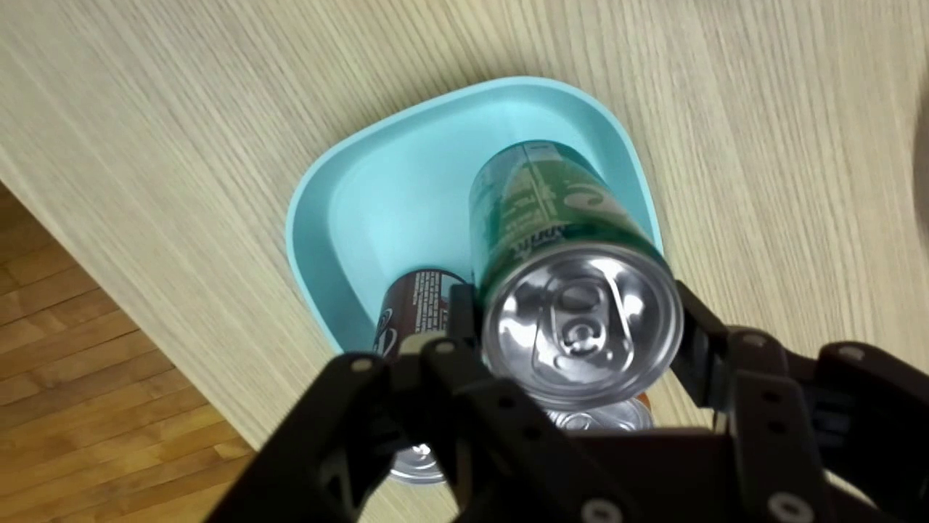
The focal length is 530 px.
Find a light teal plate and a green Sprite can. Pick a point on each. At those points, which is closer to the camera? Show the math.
Light teal plate: at (379, 204), depth ≈ 28.5 cm
Green Sprite can: at (578, 298), depth ≈ 14.4 cm
Comparison: 14.4 < 28.5
Closer to the camera: green Sprite can
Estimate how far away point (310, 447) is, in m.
0.092
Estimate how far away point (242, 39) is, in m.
0.252
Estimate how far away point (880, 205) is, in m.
0.302
